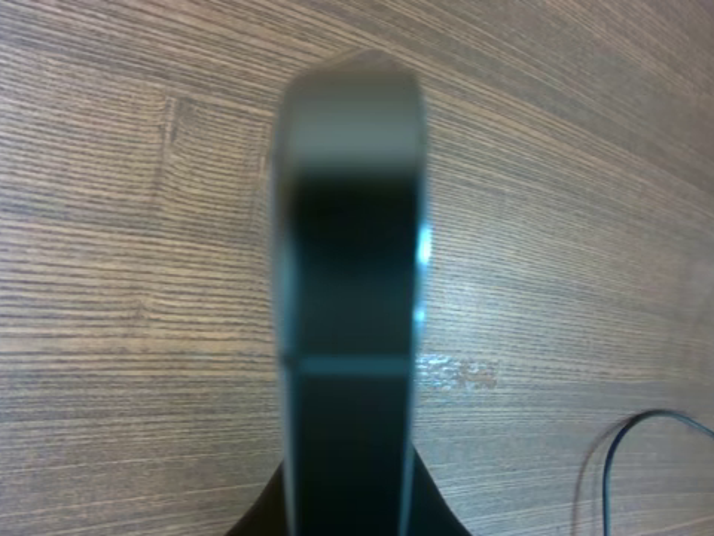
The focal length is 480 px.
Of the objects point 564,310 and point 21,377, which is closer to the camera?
point 21,377

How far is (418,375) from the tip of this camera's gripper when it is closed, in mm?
149

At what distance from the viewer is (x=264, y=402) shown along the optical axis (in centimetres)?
20.0

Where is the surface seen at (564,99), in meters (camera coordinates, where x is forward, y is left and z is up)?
(0.273, -0.118, 0.096)

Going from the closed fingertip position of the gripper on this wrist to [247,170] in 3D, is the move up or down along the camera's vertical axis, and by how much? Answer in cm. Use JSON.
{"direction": "up", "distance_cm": 7.2}

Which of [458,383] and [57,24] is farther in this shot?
[458,383]

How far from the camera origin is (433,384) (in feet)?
0.80

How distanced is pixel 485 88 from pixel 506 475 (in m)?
0.22

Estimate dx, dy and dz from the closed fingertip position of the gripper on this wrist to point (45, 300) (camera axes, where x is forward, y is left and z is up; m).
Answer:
(0.062, 0.102, 0.024)

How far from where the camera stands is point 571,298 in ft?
0.96

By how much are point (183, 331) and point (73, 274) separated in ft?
0.14

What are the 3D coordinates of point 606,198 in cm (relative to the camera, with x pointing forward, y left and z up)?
(30.1, -15.6, 4.3)

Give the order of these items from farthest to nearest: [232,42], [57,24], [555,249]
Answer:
1. [555,249]
2. [232,42]
3. [57,24]

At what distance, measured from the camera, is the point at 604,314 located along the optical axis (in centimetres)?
31.2

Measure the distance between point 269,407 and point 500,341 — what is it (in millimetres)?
134

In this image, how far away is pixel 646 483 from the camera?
14.29 inches

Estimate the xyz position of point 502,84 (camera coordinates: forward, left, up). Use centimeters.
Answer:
(24.8, -7.5, 9.5)

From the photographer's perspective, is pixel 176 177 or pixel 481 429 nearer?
pixel 176 177

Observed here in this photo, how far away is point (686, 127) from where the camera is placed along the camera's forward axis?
13.38 inches

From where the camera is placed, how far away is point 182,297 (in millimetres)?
179

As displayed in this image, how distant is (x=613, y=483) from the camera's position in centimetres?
33.9

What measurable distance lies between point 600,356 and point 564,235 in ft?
0.30

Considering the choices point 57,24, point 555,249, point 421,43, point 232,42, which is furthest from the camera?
point 555,249

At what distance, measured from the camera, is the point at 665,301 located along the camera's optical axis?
1.146 ft

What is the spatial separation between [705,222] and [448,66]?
0.27 meters

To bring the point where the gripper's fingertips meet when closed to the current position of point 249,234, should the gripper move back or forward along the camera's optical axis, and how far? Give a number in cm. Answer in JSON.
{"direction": "forward", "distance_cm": 9.5}

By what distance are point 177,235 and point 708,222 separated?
0.39 m
